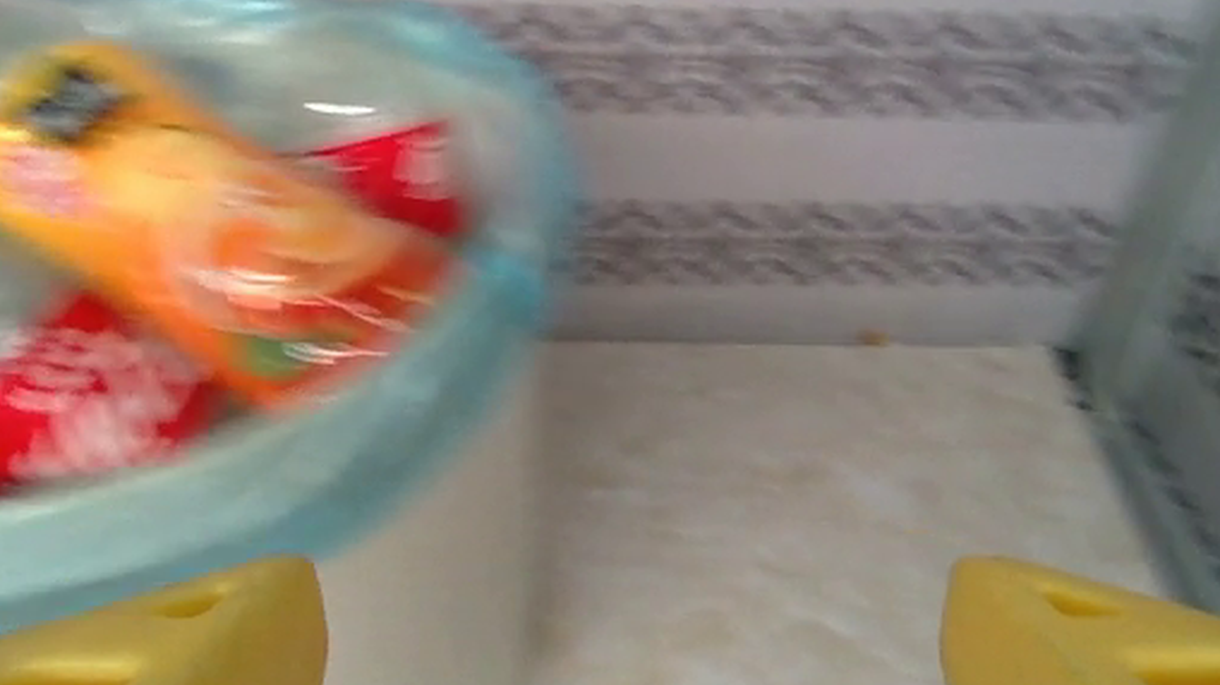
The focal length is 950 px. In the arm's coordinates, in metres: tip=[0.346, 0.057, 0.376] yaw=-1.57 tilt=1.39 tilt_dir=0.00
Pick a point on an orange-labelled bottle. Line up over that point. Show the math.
Orange-labelled bottle: at (188, 226)
Going straight down, the gripper lands: below the image
Gap right in the image ≈ -0.109 m
Gap up in the image ≈ 0.134 m
Image right, in the arm's axes = (cos(yaw), sin(yaw)) = (cos(-1.57), sin(-1.57)) = (0.001, -1.000)
Image up, in the arm's axes = (-sin(yaw), cos(yaw)) = (1.000, 0.001)
Move = gap right × image right + gap up × image up = -0.109 × (0.001, -1.000) + 0.134 × (1.000, 0.001) = (0.134, 0.109) m
Target = tip + move = (0.346, 0.057) + (0.134, 0.109) = (0.480, 0.166) m
Distance to move = √(0.134² + 0.109²) = 0.173 m
Lined up already (within 0.02 m)? 0.173 ≥ 0.02, so no
